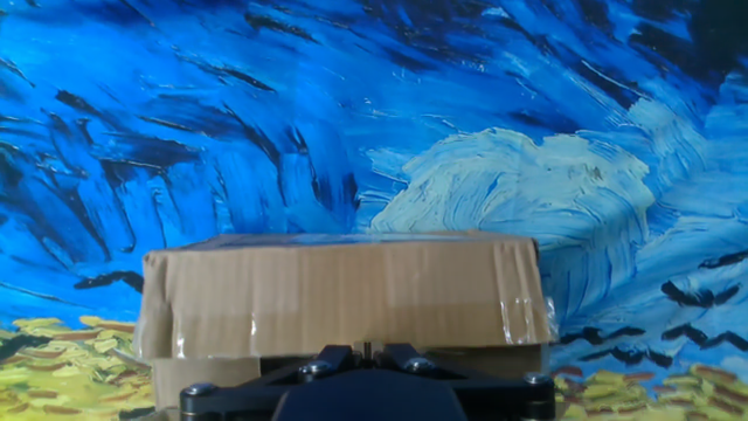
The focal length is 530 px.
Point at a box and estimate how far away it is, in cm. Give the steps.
Location: (255, 297)
Edges: (137, 326), (541, 291)
Span in the image = √((541 − 137)² + (326 − 291)²) = 406 px
True span ≈ 20.7 cm
Depth = focal length × true span ÷ span in the image = 530 × 20.7 ÷ 406 = 27.0 cm
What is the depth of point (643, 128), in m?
0.428
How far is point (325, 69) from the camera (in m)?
0.423
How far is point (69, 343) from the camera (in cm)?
41.8
